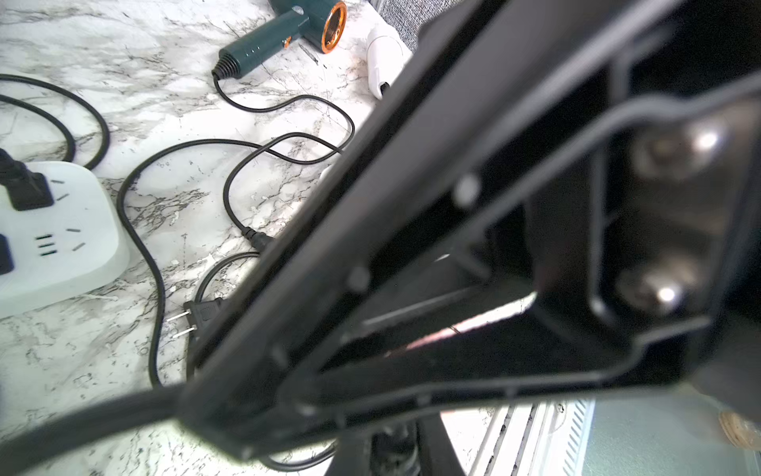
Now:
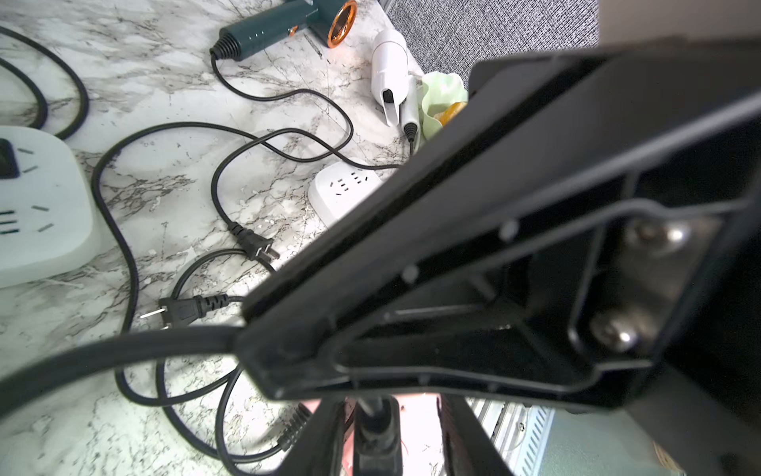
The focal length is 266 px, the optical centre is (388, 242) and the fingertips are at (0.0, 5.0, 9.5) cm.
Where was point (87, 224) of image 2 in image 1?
[114, 240]
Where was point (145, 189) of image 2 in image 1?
[164, 205]
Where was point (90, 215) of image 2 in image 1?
[117, 232]
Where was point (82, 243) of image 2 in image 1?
[111, 258]
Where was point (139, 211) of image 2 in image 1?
[160, 226]
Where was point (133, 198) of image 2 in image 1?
[154, 215]
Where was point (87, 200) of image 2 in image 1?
[113, 220]
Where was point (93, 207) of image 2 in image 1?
[119, 226]
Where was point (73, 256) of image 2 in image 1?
[105, 271]
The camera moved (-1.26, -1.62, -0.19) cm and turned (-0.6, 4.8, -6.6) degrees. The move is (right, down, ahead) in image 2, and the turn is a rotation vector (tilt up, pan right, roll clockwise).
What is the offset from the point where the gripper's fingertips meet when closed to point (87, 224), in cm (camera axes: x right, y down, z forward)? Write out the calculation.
Same point in image 1: (114, 240)
Lens distortion: small
With the camera's turn undone = (114, 240) rotated by (0.6, -4.8, 6.6) degrees = (66, 201)
Disparity in y = 201 - 224 = -23 px
Pixels from centre = 201 - 242 = -41 px
Depth = (focal length * move down - pixels from centre * move ahead) / disparity = (266 * (-1.62) - (-41) * (-0.19)) / (-23) = (-430.92 - 7.79) / (-23) = -438.71 / (-23) = 19.1 cm
Right of the camera = (x - centre x) * depth / focal length = (87 - 388) * 19.1 / 266 = -21.6 cm
Down from the camera = (y - centre y) * depth / focal length = (224 - 242) * 19.1 / 266 = -1.3 cm
Offset = (right, down, depth) - fingertips = (-21.6, -1.3, 19.1) - (0.0, 5.0, 9.5) = (-21.6, -6.3, 9.6) cm
Between the fingers? no
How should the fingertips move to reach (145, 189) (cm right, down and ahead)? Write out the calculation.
Same point in image 1: (164, 205)
Lens distortion: small
With the camera's turn undone = (164, 205) rotated by (0.6, -4.8, 6.6) degrees = (129, 170)
Disparity in y = 170 - 189 = -19 px
Pixels from centre = 170 - 242 = -72 px
Depth = (focal length * move down - pixels from centre * move ahead) / disparity = (266 * (-1.62) - (-72) * (-0.19)) / (-19) = (-430.92 - 13.68) / (-19) = -444.6 / (-19) = 23.4 cm
Right of the camera: about -21.5 cm
Down from the camera: about -4.4 cm
Offset = (right, down, depth) - fingertips = (-21.5, -4.4, 23.4) - (0.0, 5.0, 9.5) = (-21.5, -9.4, 13.9) cm
Between the fingers? no
